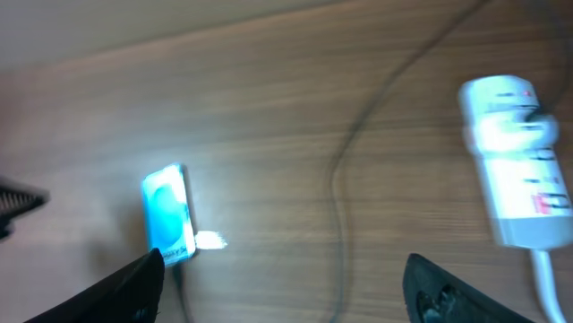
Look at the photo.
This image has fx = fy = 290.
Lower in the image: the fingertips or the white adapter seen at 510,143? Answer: the fingertips
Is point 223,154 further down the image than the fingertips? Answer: no
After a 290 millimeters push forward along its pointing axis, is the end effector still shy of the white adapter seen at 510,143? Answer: no
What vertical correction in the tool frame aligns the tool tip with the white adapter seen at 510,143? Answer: down by 40 millimeters
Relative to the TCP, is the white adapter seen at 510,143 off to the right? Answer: yes
